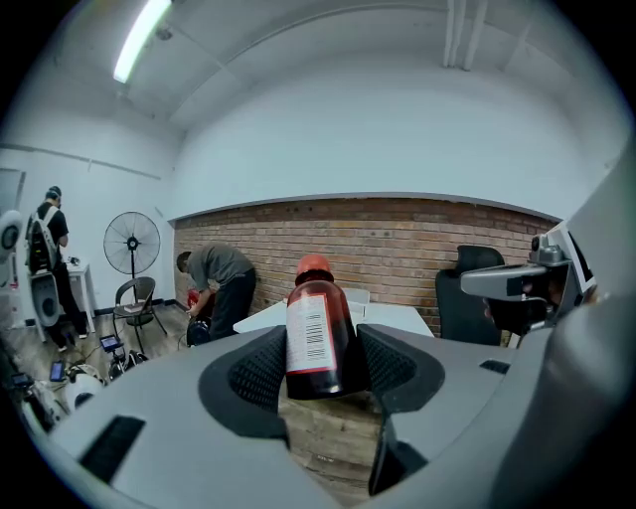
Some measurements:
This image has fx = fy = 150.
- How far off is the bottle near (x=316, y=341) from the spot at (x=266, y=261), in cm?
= 117
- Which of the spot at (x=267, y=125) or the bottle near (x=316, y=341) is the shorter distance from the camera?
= bottle near (x=316, y=341)
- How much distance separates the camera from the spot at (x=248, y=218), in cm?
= 125
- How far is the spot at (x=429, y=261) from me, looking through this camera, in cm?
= 78
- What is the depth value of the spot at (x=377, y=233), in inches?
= 35
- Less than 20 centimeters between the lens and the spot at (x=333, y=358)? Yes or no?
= Yes
